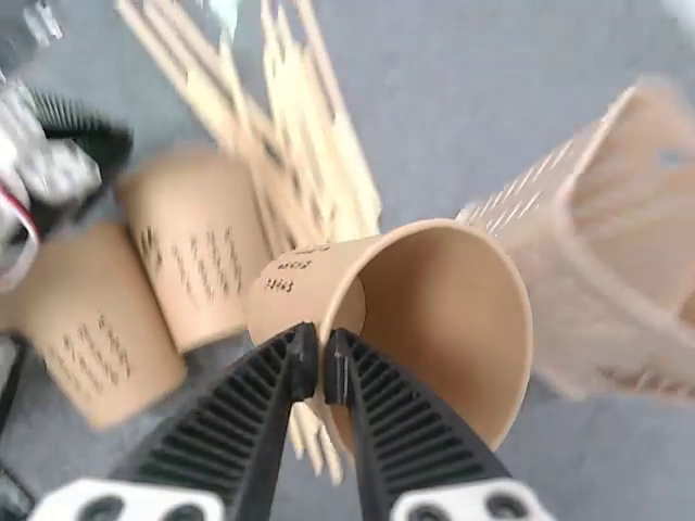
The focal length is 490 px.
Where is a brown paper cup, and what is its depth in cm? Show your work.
Pixel: (189, 200)
Endpoints: (172, 152), (235, 332)
Span in the image = √((235 − 172)² + (332 − 152)²) = 191 px
Real span ≈ 9.5 cm
Depth = focal length × real span / span in the image = 490 × 9.5 / 191 = 24.4 cm
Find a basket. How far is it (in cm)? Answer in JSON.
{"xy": [594, 225], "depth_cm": 27.3}
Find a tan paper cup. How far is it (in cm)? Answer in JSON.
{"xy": [85, 309], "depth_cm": 23.1}
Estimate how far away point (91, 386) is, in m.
0.233
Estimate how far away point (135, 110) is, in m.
0.316
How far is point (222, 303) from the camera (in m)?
0.244
